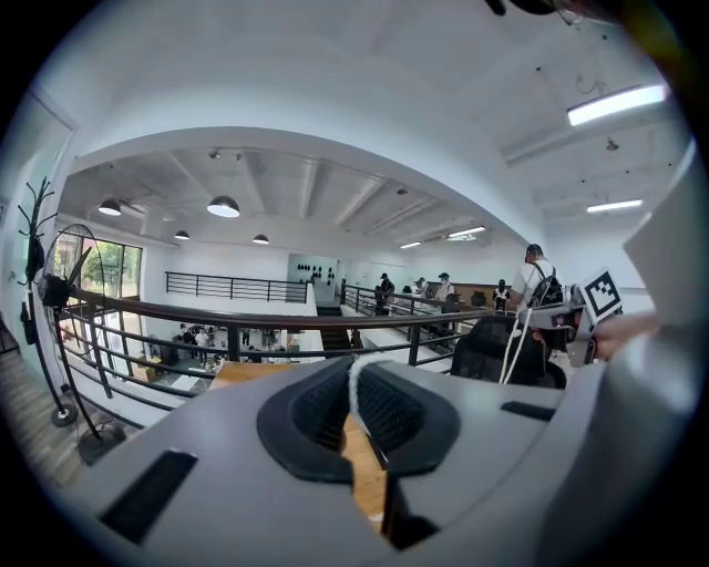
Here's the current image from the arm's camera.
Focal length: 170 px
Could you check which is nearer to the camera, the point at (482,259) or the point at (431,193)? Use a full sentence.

Checking the point at (482,259) against the point at (431,193), the one with less depth is the point at (431,193).

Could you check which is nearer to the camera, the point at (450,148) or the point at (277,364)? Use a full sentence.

Checking the point at (450,148) against the point at (277,364), the one with less depth is the point at (277,364).

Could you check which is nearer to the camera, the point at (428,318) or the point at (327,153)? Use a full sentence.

Checking the point at (428,318) against the point at (327,153), the one with less depth is the point at (327,153).

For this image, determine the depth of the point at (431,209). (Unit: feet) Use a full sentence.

The point at (431,209) lies at roughly 14.5 feet from the camera.

